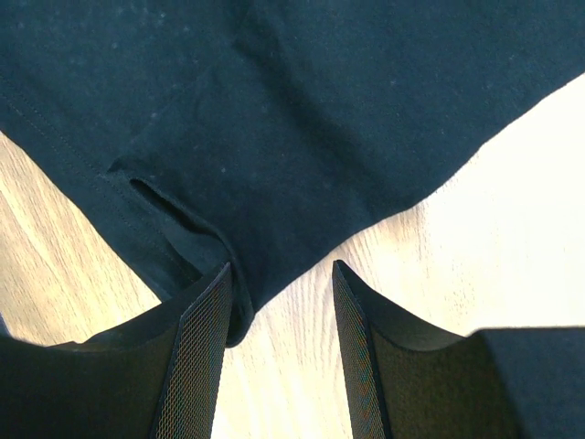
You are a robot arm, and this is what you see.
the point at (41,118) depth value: 7 in
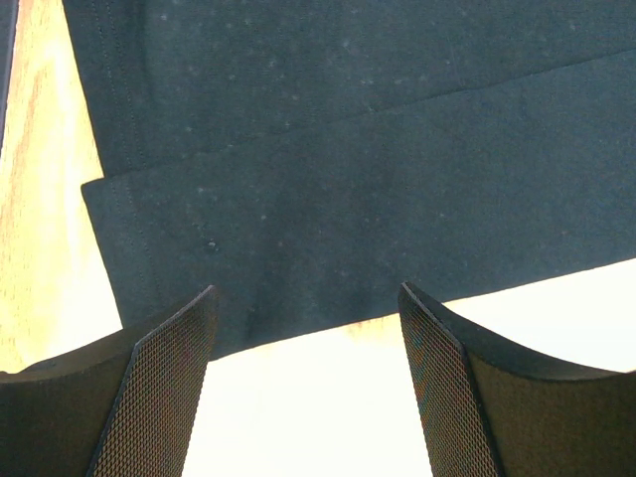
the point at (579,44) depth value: 7 in
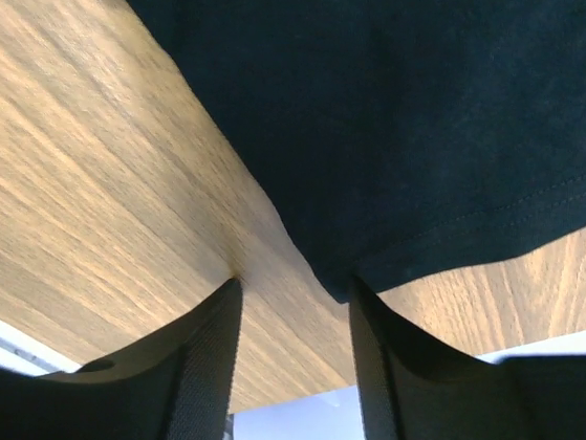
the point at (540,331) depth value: 7 in
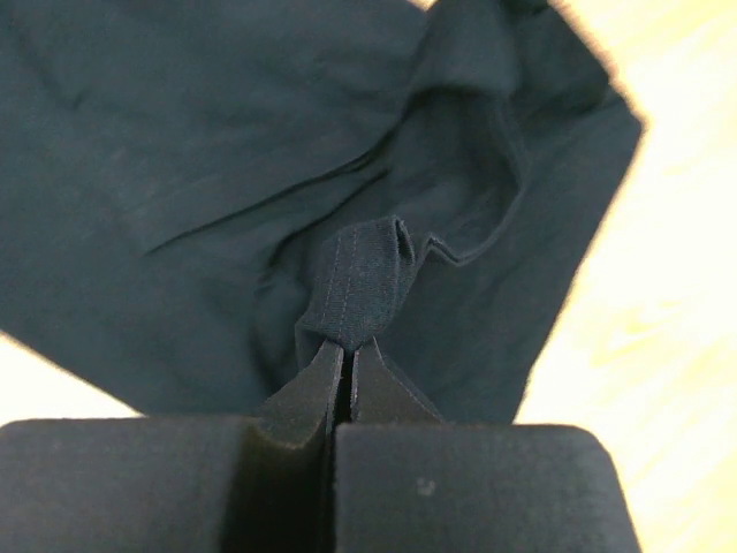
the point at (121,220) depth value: 9 in
